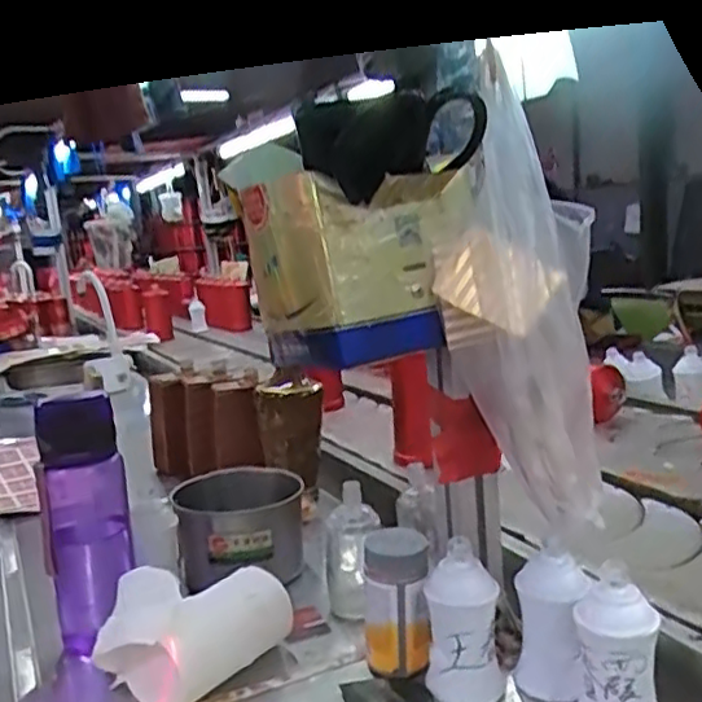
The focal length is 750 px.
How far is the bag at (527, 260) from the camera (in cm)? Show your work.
Endpoints: (488, 41), (574, 542)
Real size ≈ 35.7 cm
Size in pixels = √((574 − 488)² + (542 − 41)²) = 508 px
Distance from the camera = focal length × real size / size in pixels = 750 × 35.7 / 508 = 52.7 cm
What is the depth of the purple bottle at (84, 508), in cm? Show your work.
Endpoints: (60, 396), (87, 658)
Real size ≈ 23.7 cm
Size in pixels = √((87 − 60)² + (658 − 396)²) = 263 px
Distance from the camera = focal length × real size / size in pixels = 750 × 23.7 / 263 = 67.6 cm
